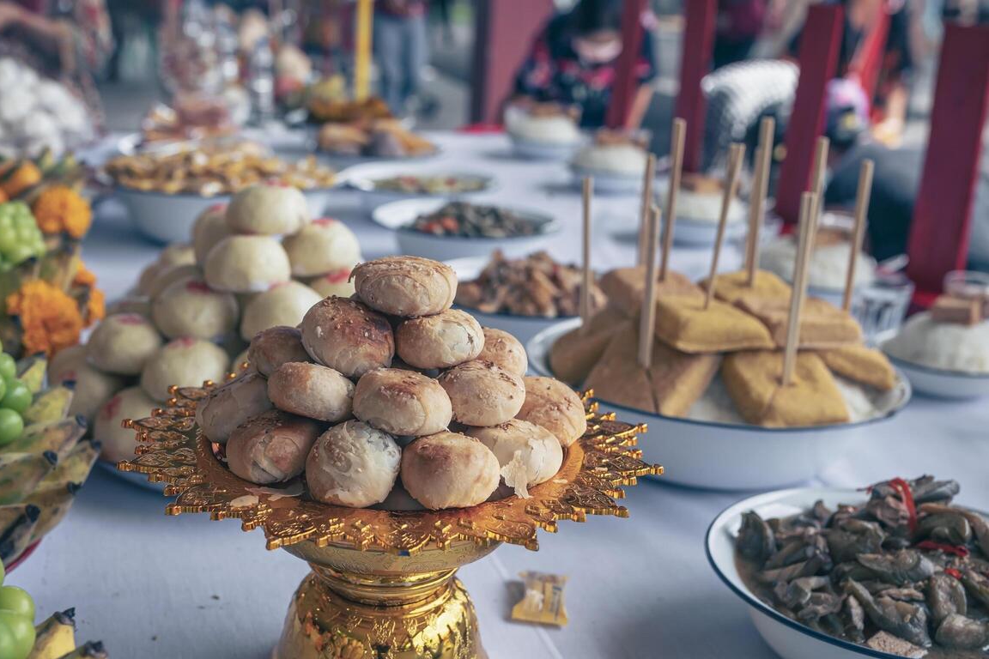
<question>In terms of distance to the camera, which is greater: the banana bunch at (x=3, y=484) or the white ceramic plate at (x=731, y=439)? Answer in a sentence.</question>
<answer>Of the banana bunch at (x=3, y=484) and the white ceramic plate at (x=731, y=439), the one sitting further away is the white ceramic plate.</answer>
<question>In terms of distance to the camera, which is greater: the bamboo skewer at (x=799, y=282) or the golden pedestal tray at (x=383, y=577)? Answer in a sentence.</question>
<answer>Of the bamboo skewer at (x=799, y=282) and the golden pedestal tray at (x=383, y=577), the one sitting further away is the bamboo skewer.</answer>
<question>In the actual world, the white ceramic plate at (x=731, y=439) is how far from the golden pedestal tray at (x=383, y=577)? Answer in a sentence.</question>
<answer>From the white ceramic plate at (x=731, y=439) to the golden pedestal tray at (x=383, y=577) it is 0.322 m.</answer>
